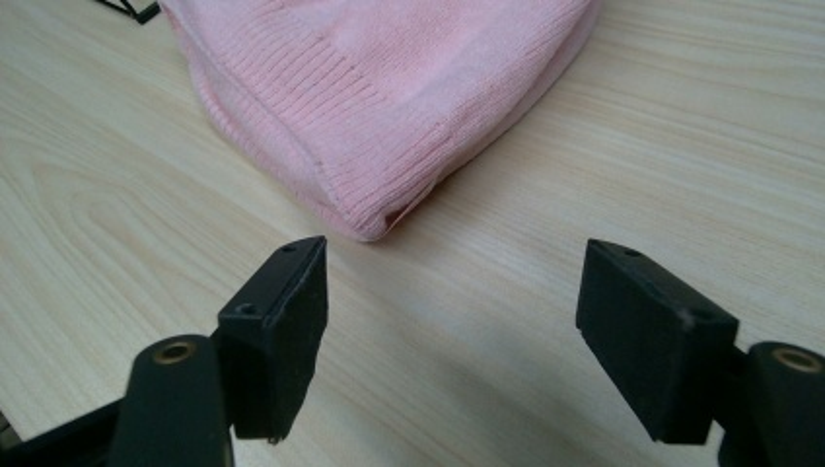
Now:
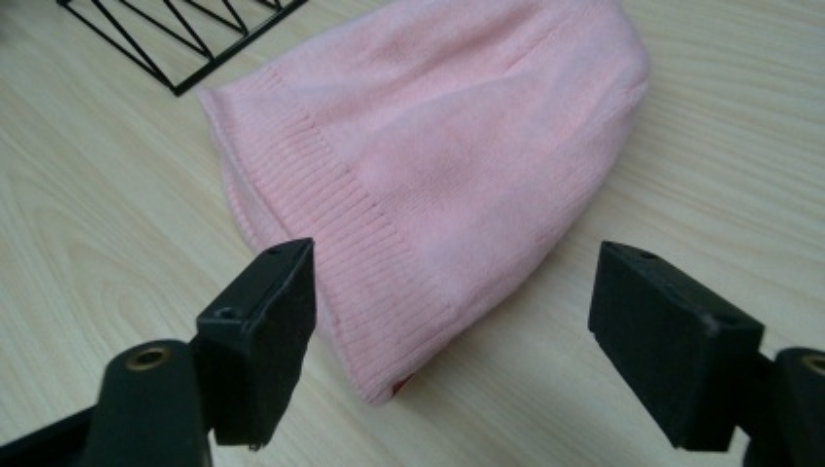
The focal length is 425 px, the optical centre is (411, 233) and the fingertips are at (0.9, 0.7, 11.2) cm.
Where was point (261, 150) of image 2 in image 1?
[229, 34]
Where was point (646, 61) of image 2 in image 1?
out of view
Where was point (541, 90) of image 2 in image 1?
out of view
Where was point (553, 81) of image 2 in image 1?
out of view
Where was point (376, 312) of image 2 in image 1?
[361, 150]
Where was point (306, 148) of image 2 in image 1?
[276, 25]
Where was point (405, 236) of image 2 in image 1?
[388, 94]
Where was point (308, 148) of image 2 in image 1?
[278, 25]
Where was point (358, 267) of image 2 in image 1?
[340, 124]
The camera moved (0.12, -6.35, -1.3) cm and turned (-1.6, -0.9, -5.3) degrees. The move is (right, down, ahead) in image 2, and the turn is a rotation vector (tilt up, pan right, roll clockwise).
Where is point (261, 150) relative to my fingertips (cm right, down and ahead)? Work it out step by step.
Match in image 1: (229, 34)
Lens distortion: small
Corrected for the turn = (229, 34) rotated by (1.6, 0.9, 5.3) degrees = (254, 5)
Shift in y = 5 - 150 = -145 px
Pixels from centre = 5 - 233 = -228 px
Depth = (focal length × move down - pixels from centre × move ahead) / shift = (425 × (-6.35) - (-228) × (-1.3)) / (-145) = (-2698.75 - 296.4) / (-145) = -2995.15 / (-145) = 20.7 cm
Right of the camera = (x - centre x) × depth / focal length = (261 - 411) × 20.7 / 425 = -7.3 cm
Down from the camera = (y - centre y) × depth / focal length = (150 - 233) × 20.7 / 425 = -4.0 cm
Offset = (right, down, depth) - fingertips = (-7.3, -4.0, 20.7) - (0.9, 0.7, 11.2) = (-8.2, -4.7, 9.5) cm
Would closing now pinch that exact spot? no
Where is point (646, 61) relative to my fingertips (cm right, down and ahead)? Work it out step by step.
Match in image 1: out of view, so can't triangulate
Depth ≈ 18.3 cm
Right of the camera = (x - centre x) × depth / focal length = (646 - 411) × 18.3 / 425 = 10.1 cm
Down from the camera = (y - centre y) × depth / focal length = (61 - 233) × 18.3 / 425 = -7.4 cm
Offset = (right, down, depth) - fingertips = (10.1, -7.4, 18.3) - (0.9, 0.7, 11.2) = (9.2, -8.1, 7.1) cm
Would closing now pinch that exact spot? no
